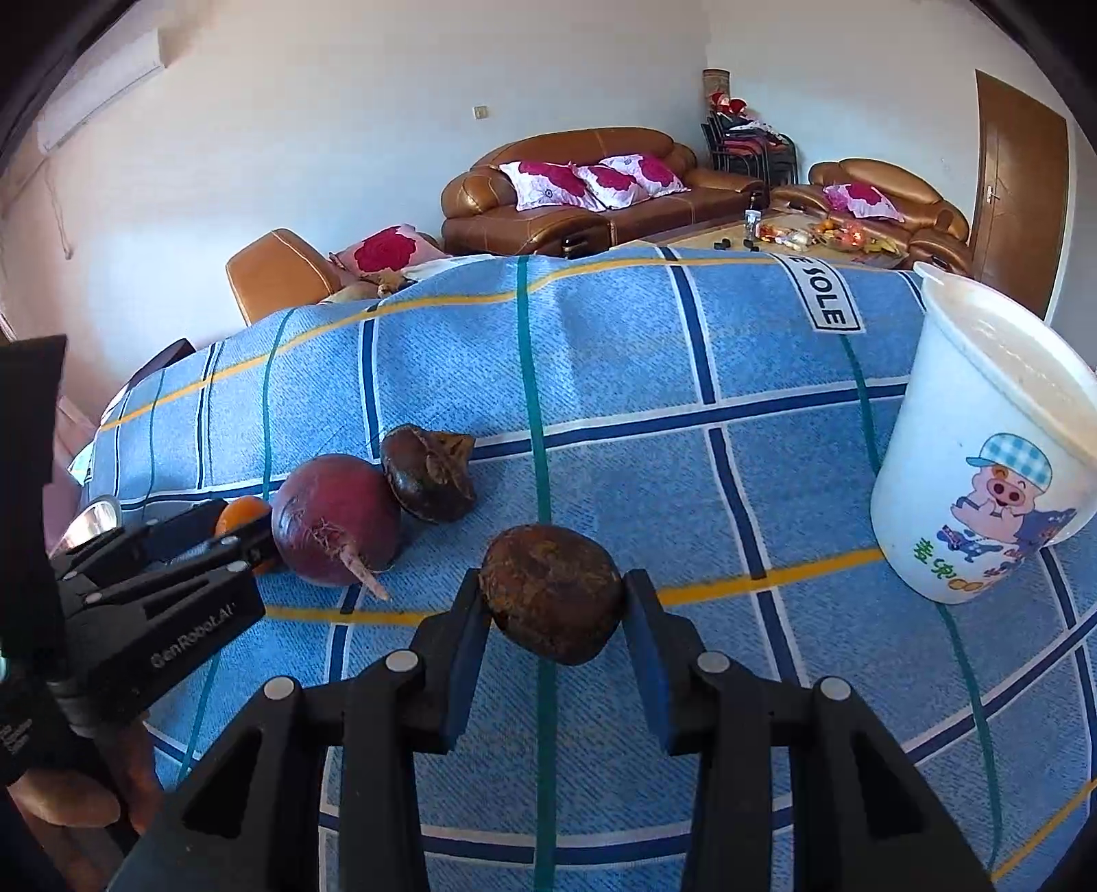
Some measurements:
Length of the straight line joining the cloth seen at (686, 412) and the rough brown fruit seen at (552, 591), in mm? 110 mm
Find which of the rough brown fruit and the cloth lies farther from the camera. the cloth
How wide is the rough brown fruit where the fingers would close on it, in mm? 39 mm
